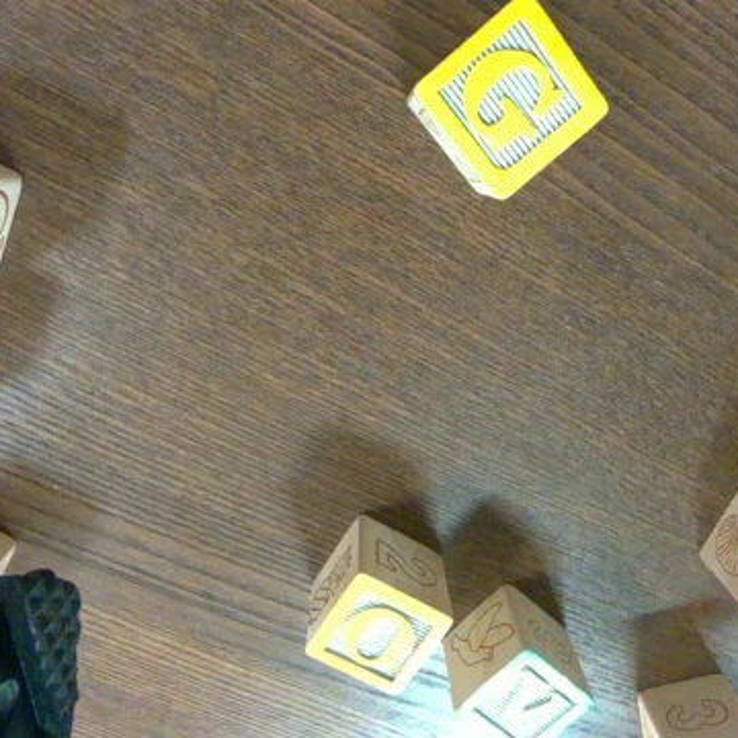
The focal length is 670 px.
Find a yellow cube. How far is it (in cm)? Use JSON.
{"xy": [507, 103], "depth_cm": 13.9}
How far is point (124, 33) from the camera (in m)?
0.160
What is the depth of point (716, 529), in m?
0.207
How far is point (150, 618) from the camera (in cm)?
20.9
